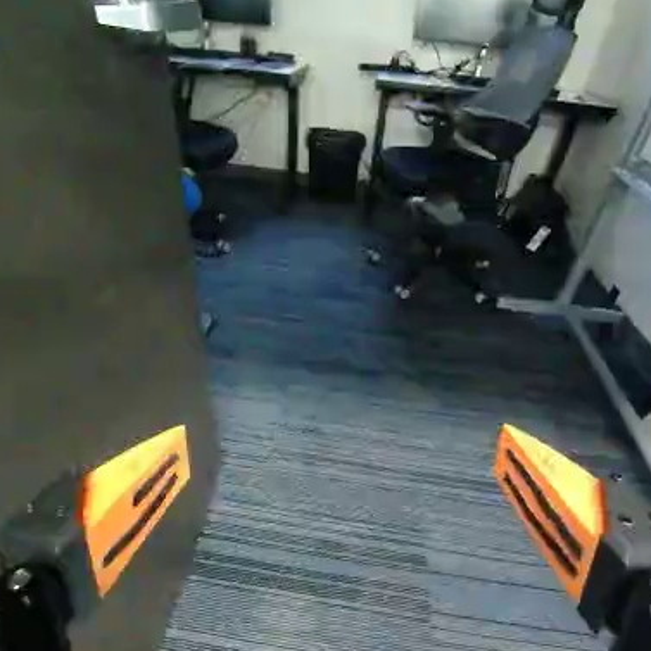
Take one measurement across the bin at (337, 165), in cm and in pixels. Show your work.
Real size: about 32.3 cm
Opposite edges: (308, 165), (358, 165)
Apparent size = 358 - 308 = 50 px
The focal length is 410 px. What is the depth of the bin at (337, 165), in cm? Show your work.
Depth = focal length * real size / apparent size = 410 * 32.3 / 50 = 264.9 cm
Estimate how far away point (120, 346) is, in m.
0.50
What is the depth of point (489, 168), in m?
1.58
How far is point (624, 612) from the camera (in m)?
0.10
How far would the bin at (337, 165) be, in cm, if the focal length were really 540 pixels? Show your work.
Depth = focal length * real size / apparent size = 540 * 32.3 / 50 = 348.8 cm
